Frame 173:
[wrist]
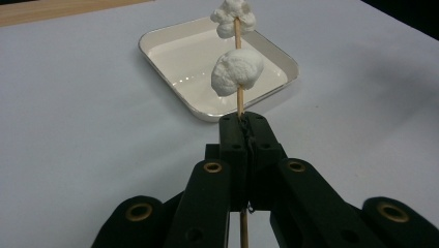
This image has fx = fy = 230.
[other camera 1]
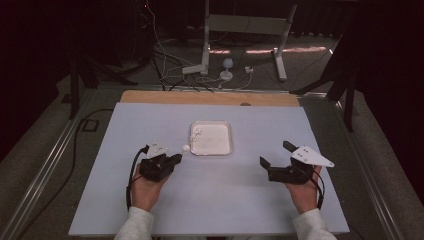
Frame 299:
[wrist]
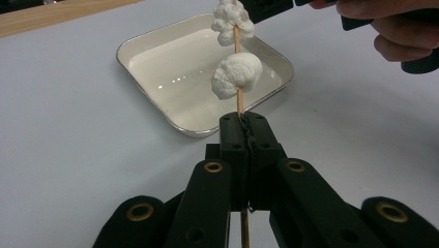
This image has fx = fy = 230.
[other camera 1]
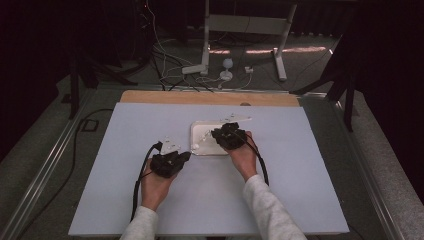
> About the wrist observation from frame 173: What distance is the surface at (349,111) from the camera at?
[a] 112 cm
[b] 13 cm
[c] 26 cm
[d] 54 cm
[c]
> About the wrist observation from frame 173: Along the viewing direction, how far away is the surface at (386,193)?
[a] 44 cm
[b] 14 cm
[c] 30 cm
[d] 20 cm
[d]
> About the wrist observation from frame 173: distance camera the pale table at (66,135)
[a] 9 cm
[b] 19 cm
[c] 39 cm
[b]
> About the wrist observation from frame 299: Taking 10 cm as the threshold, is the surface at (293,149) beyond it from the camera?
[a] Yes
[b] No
[a]
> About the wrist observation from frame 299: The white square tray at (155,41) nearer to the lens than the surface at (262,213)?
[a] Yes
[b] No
[b]
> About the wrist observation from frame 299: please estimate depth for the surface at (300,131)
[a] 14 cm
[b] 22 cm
[b]
